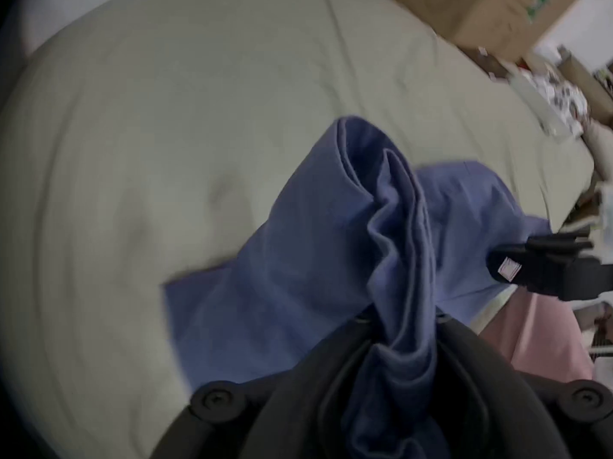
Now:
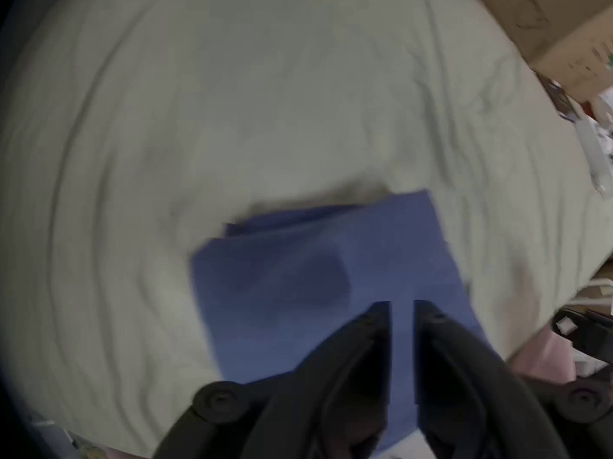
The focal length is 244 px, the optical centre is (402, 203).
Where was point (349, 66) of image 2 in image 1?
[256, 91]
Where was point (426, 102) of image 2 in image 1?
[336, 101]
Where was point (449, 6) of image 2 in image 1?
[354, 8]
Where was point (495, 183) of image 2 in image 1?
[425, 156]
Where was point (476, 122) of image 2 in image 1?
[393, 106]
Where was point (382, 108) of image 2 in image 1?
[291, 119]
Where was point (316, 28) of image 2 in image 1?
[223, 67]
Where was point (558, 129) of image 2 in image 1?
[490, 90]
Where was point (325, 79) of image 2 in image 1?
[236, 109]
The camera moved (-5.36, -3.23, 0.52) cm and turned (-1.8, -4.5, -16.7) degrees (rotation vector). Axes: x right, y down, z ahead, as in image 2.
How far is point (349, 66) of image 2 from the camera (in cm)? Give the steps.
In image 1: (256, 91)
Lens distortion: too large to triangulate
Estimated depth: about 26.2 cm
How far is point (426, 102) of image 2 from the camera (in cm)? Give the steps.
In image 1: (336, 101)
Lens distortion: too large to triangulate
Estimated depth: about 30.6 cm
